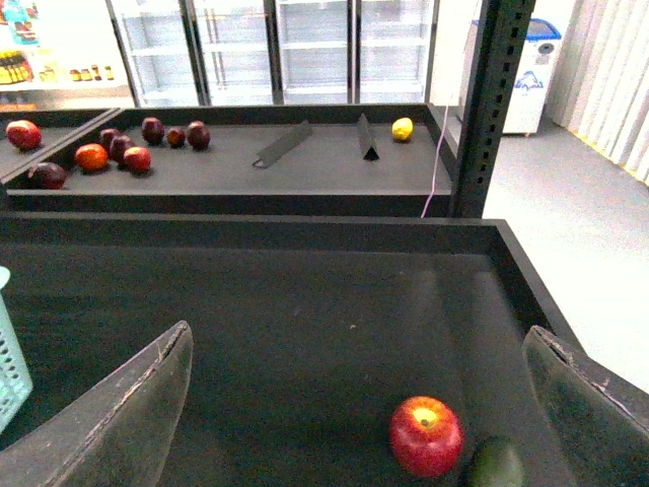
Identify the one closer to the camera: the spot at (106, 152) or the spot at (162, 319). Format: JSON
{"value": "spot at (162, 319)"}
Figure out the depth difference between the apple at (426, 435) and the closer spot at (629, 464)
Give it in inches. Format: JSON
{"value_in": 14.2}
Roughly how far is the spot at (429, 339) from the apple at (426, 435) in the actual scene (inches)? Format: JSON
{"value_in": 8.6}
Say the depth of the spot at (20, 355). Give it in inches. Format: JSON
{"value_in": 20.2}
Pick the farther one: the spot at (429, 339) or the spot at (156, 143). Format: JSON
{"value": "spot at (156, 143)"}
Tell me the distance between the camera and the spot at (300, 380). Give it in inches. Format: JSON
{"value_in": 22.5}
